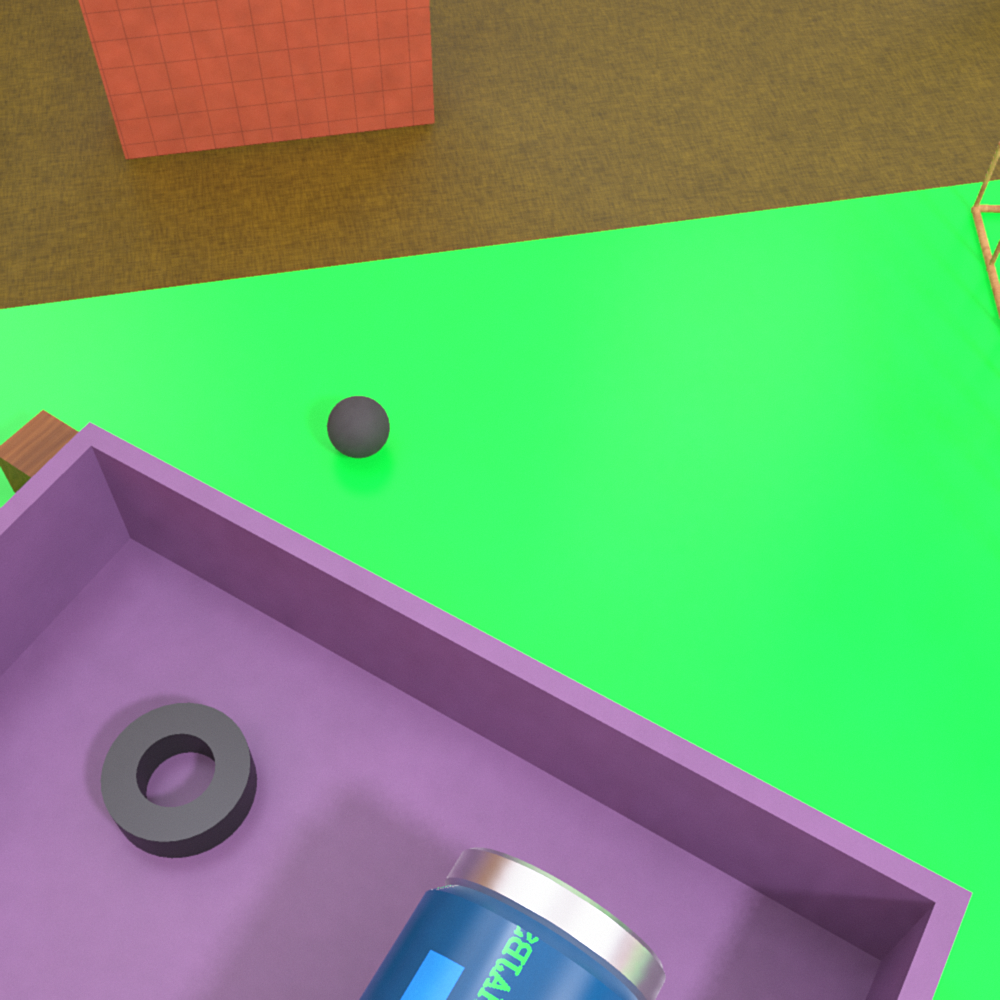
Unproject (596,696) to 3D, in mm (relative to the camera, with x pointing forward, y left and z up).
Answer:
(465, -36, -74)

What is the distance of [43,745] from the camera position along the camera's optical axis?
52.9 centimetres

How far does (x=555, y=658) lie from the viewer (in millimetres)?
559

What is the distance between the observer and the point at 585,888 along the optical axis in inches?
19.50

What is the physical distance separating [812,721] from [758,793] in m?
0.108

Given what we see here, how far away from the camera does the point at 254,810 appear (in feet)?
1.684

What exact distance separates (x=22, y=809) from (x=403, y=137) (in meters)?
1.745

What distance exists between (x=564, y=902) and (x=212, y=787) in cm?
17.7

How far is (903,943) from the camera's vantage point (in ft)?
1.465

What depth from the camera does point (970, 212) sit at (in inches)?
28.98

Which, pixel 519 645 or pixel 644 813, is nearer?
pixel 644 813

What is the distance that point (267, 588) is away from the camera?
543mm

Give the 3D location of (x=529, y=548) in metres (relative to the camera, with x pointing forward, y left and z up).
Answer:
(0.594, -0.014, -0.023)

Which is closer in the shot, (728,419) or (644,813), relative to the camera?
(644,813)

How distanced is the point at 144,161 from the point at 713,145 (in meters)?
0.954

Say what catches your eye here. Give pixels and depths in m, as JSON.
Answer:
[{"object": "ball", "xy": [358, 426], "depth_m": 0.601}]

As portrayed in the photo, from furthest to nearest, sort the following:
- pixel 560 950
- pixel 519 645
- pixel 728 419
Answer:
1. pixel 728 419
2. pixel 519 645
3. pixel 560 950

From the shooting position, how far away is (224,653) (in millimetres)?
556
